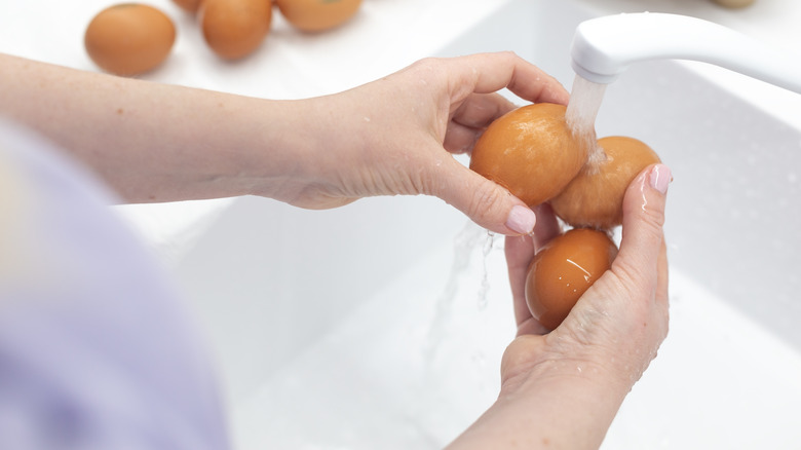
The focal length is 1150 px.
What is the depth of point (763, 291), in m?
0.776
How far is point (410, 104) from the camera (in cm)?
55.7
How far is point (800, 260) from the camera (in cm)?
74.0
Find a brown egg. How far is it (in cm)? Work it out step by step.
Position in the image: (530, 152)
Endpoints: (470, 156), (585, 149)
Apparent span = sqrt((585 - 470)**2 + (156 - 149)**2) = 115 px
Actual span ~ 5.5 cm
Depth = focal length * actual span / apparent span = 1150 * 5.5 / 115 = 55.0 cm
